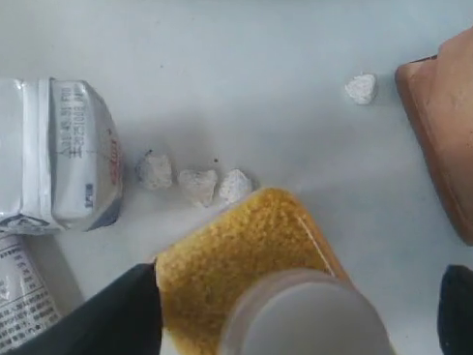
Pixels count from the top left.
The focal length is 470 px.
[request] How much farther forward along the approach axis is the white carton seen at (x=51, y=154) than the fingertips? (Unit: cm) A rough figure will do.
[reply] 4 cm.
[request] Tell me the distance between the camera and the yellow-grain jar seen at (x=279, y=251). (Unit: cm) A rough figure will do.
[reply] 13 cm.
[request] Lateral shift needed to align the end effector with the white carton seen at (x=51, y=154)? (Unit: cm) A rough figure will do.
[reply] 8 cm left.
